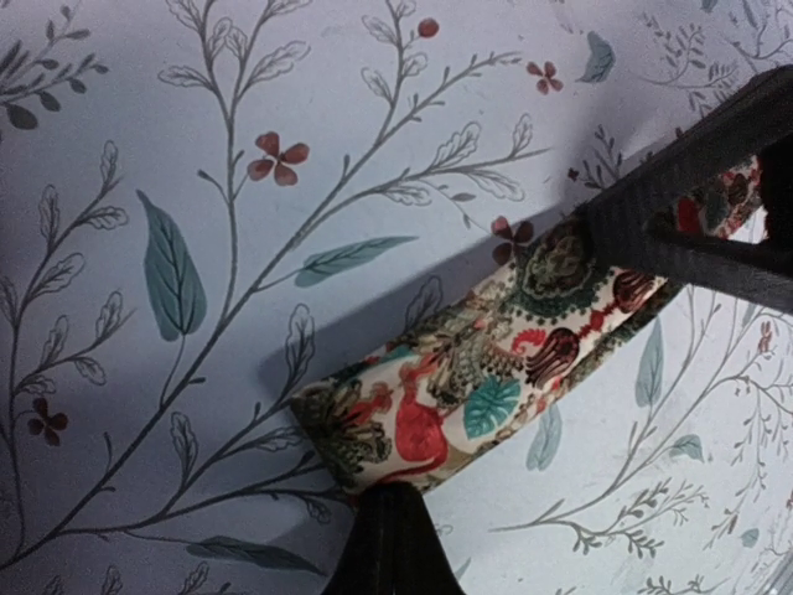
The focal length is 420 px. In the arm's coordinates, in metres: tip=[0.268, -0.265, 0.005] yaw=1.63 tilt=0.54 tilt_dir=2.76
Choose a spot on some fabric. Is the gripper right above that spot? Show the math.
Fabric: at (414, 412)
Where the gripper would land: (390, 500)
Error right in the image ≈ 0.003 m
Error up in the image ≈ 0.026 m
Image right, in the arm's axes = (cos(yaw), sin(yaw)) = (cos(1.63), sin(1.63)) = (-0.059, 0.998)
Image up, in the arm's axes = (-sin(yaw), cos(yaw)) = (-0.998, -0.059)
Move = error right × image right + error up × image up = 0.003 × (-0.059, 0.998) + 0.026 × (-0.998, -0.059) = (-0.026, 0.001) m
New position = tip + move = (0.268, -0.265) + (-0.026, 0.001) = (0.242, -0.264) m
Distance to move = √((-0.026)² + 0.001²) = 0.026 m
Lined up (within 0.02 m)? 0.026 ≥ 0.02, so no
